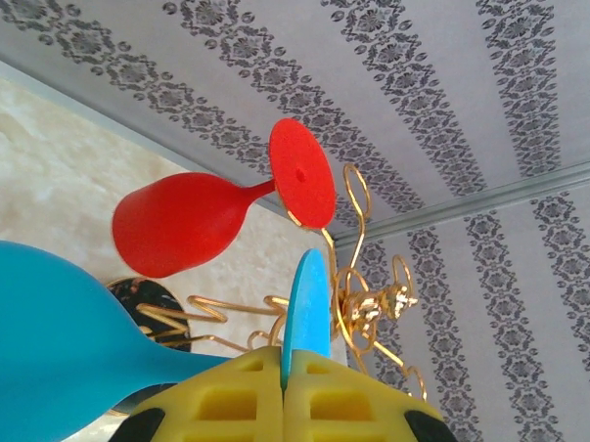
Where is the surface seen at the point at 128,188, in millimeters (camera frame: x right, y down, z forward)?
(-221, -43, 503)

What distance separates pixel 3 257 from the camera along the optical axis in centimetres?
11.7

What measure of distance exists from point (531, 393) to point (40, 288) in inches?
34.43

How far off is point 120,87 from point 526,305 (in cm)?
82.6

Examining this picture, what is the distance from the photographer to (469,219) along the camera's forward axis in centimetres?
89.2

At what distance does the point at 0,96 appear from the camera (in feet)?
1.298

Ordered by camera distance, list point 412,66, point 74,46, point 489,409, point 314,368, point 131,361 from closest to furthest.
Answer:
1. point 314,368
2. point 131,361
3. point 74,46
4. point 412,66
5. point 489,409

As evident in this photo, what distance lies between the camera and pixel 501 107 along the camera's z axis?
600mm

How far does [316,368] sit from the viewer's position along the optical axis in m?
0.081

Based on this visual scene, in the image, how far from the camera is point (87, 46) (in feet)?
1.402

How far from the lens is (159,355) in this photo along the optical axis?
120mm

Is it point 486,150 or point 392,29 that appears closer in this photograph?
point 392,29

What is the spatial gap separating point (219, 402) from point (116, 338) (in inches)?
2.53

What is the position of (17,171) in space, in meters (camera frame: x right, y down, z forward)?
(-0.291, -0.052, 0.389)

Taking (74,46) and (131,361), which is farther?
(74,46)

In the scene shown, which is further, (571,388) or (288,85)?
(571,388)

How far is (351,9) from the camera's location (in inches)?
16.54

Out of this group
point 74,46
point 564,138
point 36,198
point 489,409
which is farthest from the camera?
point 489,409

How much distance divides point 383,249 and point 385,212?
0.347ft

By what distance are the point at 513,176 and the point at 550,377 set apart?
0.399 meters

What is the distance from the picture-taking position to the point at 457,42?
47.7 cm

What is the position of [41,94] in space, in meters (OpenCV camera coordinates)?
(-0.297, -0.149, 0.439)

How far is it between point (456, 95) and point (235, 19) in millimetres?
336
